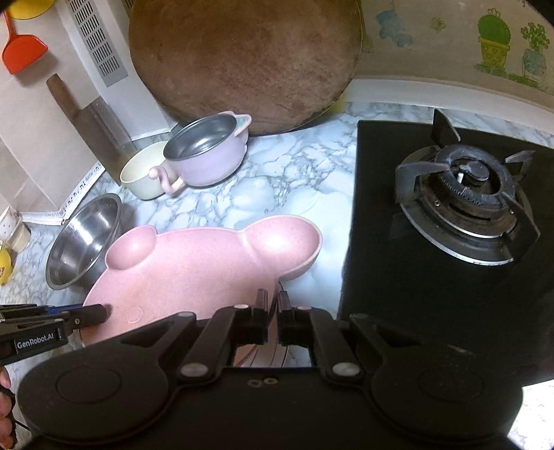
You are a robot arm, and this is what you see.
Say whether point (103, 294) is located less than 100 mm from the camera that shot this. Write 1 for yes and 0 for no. 0
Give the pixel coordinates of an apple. Not visible
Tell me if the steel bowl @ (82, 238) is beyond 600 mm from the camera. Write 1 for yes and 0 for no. 0
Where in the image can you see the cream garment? Not in view
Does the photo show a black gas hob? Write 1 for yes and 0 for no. 1
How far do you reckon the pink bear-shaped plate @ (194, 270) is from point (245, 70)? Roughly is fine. 317 mm
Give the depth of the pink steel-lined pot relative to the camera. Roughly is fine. 329 mm
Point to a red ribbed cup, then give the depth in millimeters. Red ribbed cup not visible
